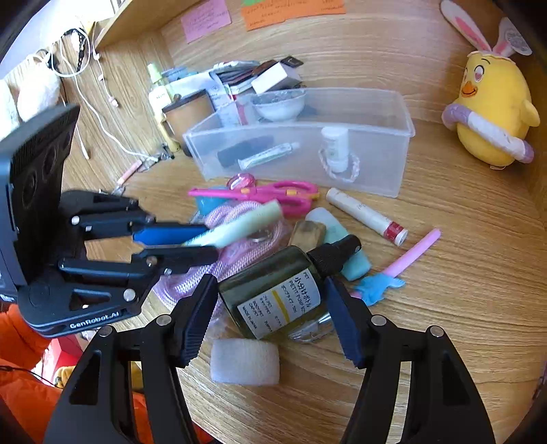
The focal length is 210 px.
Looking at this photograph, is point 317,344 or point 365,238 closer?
point 317,344

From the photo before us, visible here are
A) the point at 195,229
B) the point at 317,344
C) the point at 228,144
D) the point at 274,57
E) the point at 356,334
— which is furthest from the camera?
the point at 274,57

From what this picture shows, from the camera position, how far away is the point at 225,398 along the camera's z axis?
10.3 cm

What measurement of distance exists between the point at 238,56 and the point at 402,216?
467 millimetres

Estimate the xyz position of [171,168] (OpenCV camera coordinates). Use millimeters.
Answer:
(-191, -113, 371)

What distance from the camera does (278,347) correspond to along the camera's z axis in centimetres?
12.3

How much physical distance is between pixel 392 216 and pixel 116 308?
21.7cm

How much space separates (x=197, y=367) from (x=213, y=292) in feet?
0.234

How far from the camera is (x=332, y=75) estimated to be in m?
0.317

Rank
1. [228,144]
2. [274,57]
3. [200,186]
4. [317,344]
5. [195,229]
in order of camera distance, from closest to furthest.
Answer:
1. [317,344]
2. [195,229]
3. [228,144]
4. [200,186]
5. [274,57]

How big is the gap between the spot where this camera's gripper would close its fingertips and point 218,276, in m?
0.042

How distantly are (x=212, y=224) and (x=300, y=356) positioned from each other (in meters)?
0.129

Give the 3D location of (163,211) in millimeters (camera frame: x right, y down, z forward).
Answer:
(-151, -22, 273)

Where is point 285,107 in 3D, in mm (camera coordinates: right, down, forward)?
(28, -204, 317)

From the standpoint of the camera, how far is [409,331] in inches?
2.53

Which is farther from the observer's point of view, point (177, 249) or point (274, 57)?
point (274, 57)

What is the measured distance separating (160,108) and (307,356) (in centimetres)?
47.9

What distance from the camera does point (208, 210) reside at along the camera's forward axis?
21.7 centimetres

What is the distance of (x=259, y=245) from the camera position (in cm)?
15.8

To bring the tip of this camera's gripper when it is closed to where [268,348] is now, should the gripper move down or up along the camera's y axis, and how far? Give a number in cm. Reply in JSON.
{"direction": "down", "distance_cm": 2.9}

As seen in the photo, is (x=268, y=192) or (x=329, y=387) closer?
(x=329, y=387)

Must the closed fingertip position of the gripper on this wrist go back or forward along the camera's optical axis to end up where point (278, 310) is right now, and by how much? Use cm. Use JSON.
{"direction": "back", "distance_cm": 2.7}

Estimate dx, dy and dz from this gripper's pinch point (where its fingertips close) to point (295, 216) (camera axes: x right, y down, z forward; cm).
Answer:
(2.3, -4.6, 6.2)

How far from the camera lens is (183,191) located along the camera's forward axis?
0.966ft

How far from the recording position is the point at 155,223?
13.8 cm

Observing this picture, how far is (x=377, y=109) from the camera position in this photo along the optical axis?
0.244m

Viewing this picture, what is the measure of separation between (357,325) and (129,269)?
0.120 m
